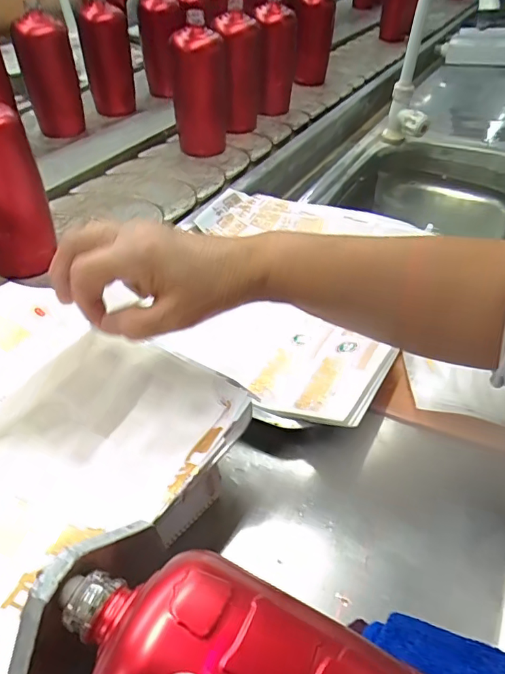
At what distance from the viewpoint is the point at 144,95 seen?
3.414 ft

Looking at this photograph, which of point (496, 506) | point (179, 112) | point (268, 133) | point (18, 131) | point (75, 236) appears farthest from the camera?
point (268, 133)

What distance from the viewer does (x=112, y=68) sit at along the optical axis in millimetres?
966

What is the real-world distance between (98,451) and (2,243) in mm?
319

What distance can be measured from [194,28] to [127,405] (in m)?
0.645

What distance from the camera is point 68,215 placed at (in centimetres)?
67.6

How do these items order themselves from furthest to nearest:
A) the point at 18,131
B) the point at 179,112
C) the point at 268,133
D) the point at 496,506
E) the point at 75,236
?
the point at 268,133 > the point at 179,112 > the point at 18,131 > the point at 496,506 > the point at 75,236

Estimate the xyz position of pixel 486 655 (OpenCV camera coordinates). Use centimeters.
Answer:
(11.8, 16.1, 23.2)

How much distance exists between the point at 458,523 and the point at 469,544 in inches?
0.71

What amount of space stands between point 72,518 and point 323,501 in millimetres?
179

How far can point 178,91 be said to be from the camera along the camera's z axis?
793 mm

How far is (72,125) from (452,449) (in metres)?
0.846

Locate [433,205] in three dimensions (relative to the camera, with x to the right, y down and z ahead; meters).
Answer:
(0.330, -0.238, 0.883)

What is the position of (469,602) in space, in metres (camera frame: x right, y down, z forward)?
(0.141, 0.172, 0.301)

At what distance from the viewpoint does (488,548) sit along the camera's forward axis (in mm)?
331

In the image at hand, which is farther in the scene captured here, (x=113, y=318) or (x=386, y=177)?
(x=386, y=177)

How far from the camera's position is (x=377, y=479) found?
0.383 m

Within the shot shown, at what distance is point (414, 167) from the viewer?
91.9cm

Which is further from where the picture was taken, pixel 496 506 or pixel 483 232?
pixel 483 232

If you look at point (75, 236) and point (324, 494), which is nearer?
point (75, 236)

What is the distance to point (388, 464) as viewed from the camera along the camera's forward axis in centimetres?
39.0

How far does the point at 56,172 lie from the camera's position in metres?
0.833

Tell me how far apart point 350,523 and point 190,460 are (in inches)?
5.20
